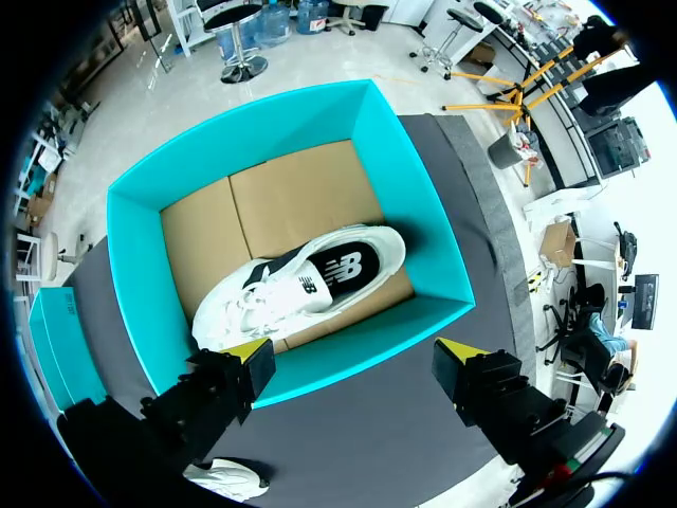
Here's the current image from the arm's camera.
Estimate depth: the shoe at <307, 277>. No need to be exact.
9 inches, roughly.
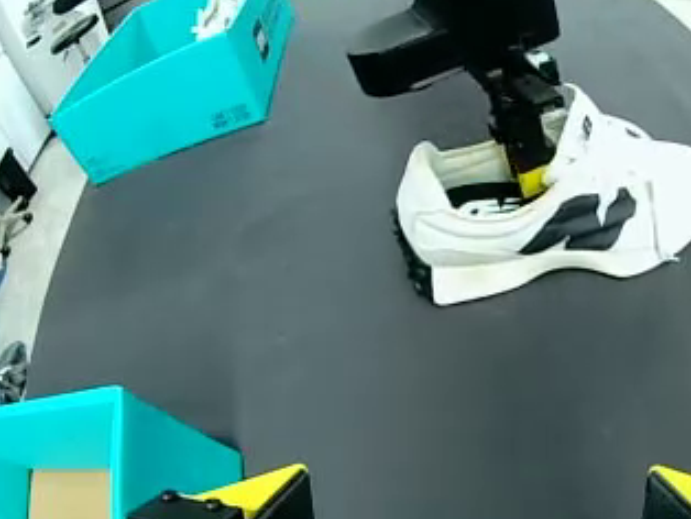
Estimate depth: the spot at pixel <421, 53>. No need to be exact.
9 inches, roughly.
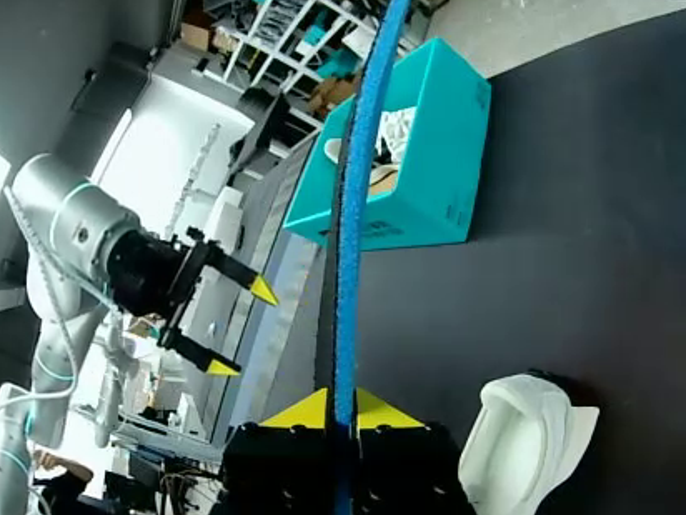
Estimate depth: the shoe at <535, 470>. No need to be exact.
8 inches, roughly.
